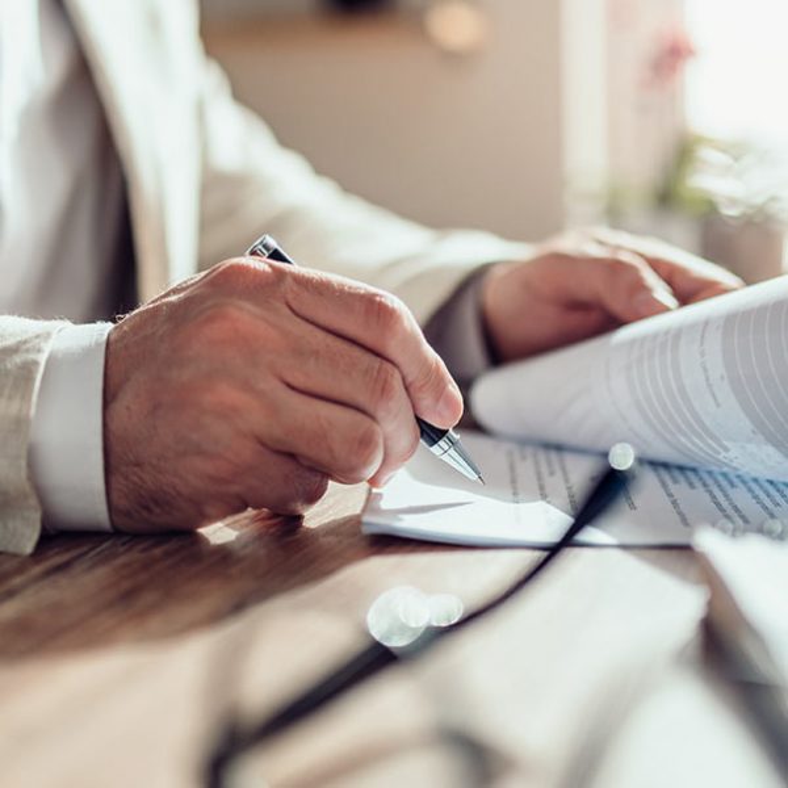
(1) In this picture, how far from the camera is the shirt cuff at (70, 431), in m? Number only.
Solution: 0.594
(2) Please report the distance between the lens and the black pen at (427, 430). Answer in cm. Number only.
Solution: 62.4
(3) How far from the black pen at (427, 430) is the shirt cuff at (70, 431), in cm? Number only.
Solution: 13.1
